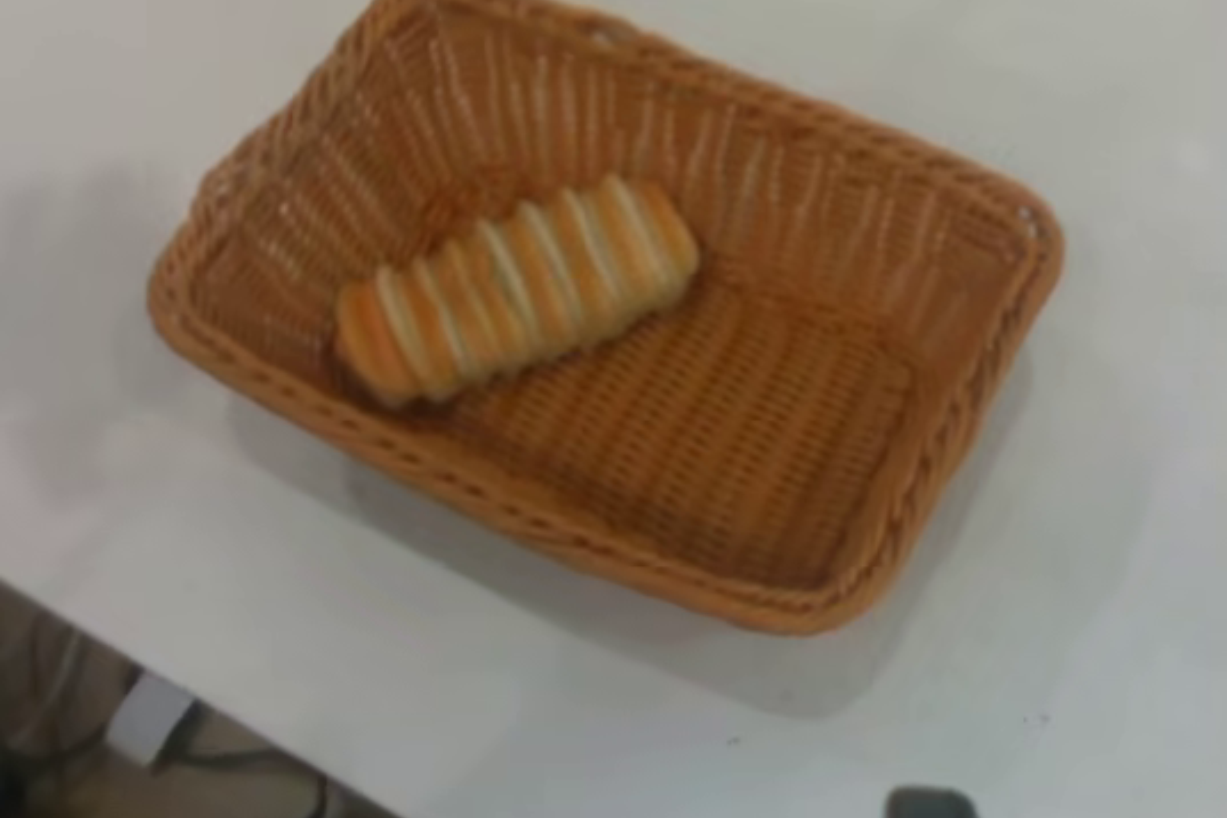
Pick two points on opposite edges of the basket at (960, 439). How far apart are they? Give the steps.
True size ≈ 28.8 cm
Opposite edges: (269, 121), (962, 457)
Apparent size = √((962 − 269)² + (457 − 121)²) = 770 px
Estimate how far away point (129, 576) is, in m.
0.557
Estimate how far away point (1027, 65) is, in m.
0.640
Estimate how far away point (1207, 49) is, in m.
0.638
